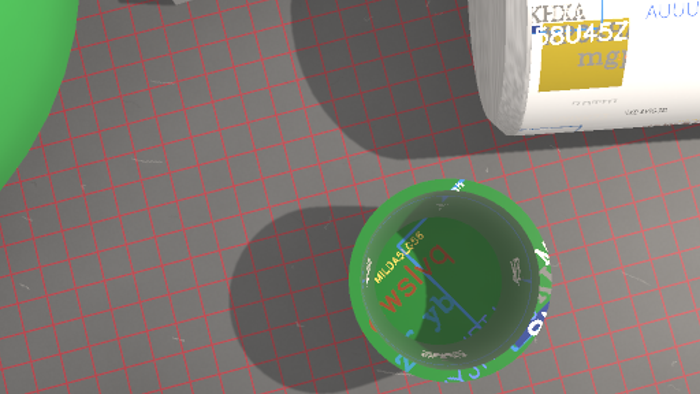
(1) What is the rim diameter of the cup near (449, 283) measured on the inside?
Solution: Around 42 millimetres.
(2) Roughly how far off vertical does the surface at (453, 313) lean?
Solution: Around 90°.
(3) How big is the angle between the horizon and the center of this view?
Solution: Around 85°.
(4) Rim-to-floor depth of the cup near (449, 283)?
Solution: Around 36 millimetres.
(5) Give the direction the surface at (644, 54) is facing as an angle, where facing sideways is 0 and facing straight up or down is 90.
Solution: Around 49°.
